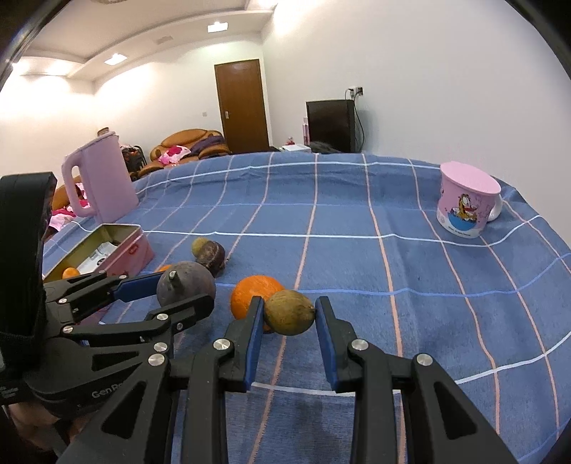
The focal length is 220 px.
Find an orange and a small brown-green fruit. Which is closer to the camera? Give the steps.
Orange: pixel (254, 286), depth: about 16.4 cm
Small brown-green fruit: pixel (288, 311), depth: about 10.6 cm
Depths: 10.6 < 16.4
Answer: small brown-green fruit
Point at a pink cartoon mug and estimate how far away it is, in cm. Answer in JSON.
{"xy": [468, 192], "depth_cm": 20.1}
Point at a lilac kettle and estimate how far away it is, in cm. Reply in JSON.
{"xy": [110, 190], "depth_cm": 38.3}
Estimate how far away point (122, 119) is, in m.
2.777
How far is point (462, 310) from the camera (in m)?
0.150
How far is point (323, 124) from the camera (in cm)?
165.9
